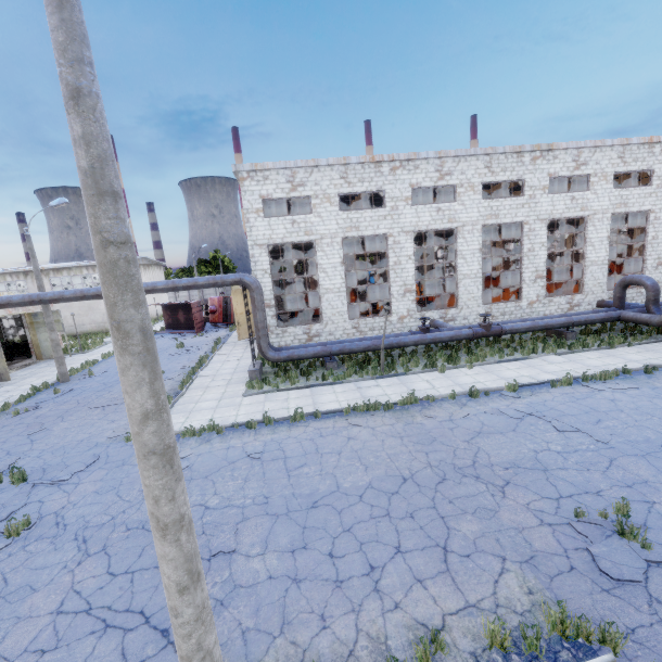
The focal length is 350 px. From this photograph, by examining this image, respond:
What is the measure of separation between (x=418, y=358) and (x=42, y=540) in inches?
591

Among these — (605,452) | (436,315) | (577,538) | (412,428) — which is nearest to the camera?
(577,538)

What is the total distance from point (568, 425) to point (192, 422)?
12.6 metres

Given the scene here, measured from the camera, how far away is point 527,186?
22.2 meters

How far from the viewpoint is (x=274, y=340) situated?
21.8 m

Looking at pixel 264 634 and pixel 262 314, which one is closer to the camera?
pixel 264 634

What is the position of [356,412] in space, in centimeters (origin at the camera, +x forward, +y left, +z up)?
(1253, -91, -297)

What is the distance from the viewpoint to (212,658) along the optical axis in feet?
13.4

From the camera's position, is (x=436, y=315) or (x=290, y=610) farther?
(x=436, y=315)

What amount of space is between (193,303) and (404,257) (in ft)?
69.0

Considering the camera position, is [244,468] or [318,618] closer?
[318,618]

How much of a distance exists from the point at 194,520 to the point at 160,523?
489cm

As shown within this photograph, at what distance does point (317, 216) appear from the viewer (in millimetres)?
20838

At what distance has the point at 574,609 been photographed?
16.9 ft

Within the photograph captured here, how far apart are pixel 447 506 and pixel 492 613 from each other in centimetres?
237

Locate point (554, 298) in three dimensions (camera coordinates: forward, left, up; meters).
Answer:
(23.76, -15.08, 2.15)

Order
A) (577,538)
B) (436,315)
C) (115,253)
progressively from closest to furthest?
1. (115,253)
2. (577,538)
3. (436,315)

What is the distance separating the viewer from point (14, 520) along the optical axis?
7.72 metres

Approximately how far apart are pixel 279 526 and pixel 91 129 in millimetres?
7401

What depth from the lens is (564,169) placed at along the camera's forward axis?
2230cm

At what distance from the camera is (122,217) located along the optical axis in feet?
10.5

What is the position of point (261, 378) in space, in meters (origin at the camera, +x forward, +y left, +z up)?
(17.59, 3.58, -2.41)

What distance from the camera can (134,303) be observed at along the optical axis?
10.8 feet
